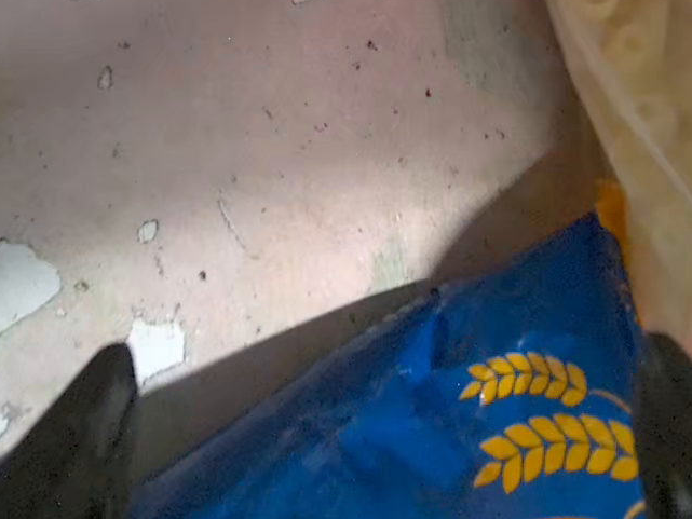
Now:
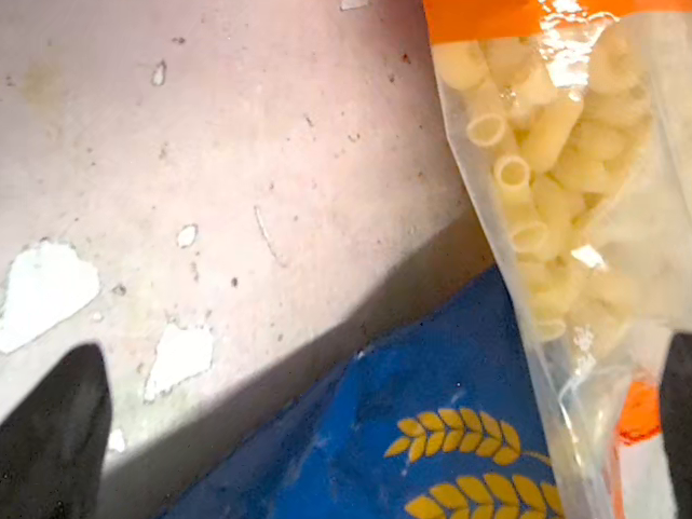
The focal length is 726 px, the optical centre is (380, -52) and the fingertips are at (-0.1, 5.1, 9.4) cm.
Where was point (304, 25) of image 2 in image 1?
[255, 21]
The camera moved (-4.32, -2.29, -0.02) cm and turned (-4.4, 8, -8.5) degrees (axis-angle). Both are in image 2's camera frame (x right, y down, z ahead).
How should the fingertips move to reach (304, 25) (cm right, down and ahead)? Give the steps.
Match in image 1: (255, 21)
Lens distortion: small
Without the rotation = (255, 21) rotated by (4.4, -8, 8.5) degrees = (143, -61)
Shift in x = 143 - 304 = -161 px
Pixels from centre = 143 - 380 = -237 px
Depth = (focal length * move right - pixels from centre * move ahead) / shift = (726 * (-4.32) - (-237) * (-0.02)) / (-161) = (-3136.32 - 4.74) / (-161) = -3141.06 / (-161) = 19.5 cm
Right of the camera: about -2.0 cm
Down from the camera: about 1.9 cm
Offset = (right, down, depth) - fingertips = (-2.0, 1.9, 19.5) - (-0.1, 5.1, 9.4) = (-1.9, -3.2, 10.1) cm
Would the fingertips close on that exact spot? no
